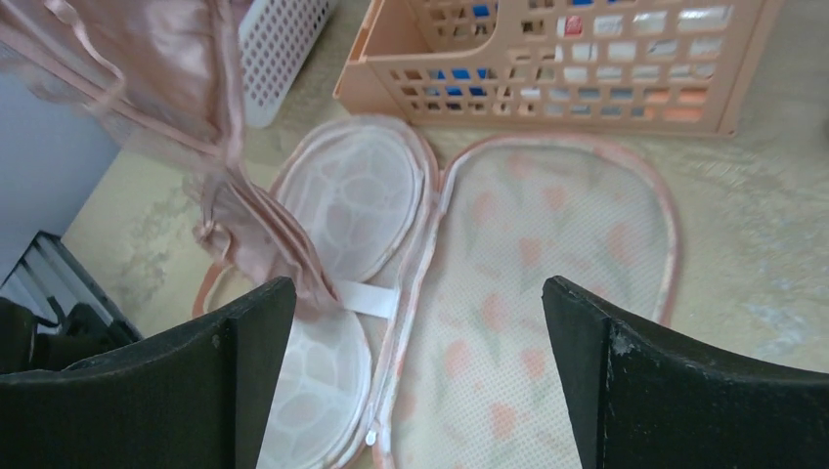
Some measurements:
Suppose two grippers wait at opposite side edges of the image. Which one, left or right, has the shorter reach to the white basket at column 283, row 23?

left

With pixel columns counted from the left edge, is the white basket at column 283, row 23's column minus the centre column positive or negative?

negative

